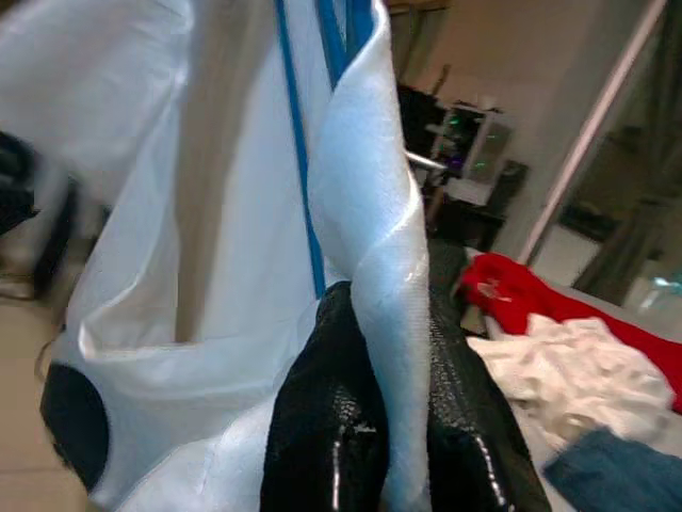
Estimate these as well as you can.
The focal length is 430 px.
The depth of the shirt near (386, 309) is 2.3 in.
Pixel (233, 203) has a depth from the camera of 6.7 in.
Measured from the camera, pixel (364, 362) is 2.4 in away.
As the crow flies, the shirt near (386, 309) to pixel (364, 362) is 0.3 in.
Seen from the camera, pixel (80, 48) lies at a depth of 8.5 in.
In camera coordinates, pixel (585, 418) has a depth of 21.8 in.
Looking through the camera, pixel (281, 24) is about 5.7 in away.
